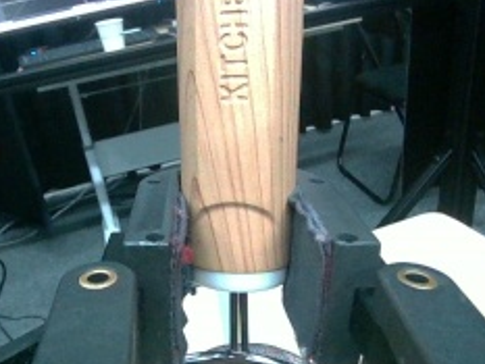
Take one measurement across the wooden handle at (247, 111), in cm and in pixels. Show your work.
Real span ≈ 2.3 cm
Edge pixels: (180, 111), (296, 111)
Span in the image = 296 − 180 = 116 px
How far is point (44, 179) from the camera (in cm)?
216.2
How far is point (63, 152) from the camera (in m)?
2.126
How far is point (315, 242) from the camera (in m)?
0.079
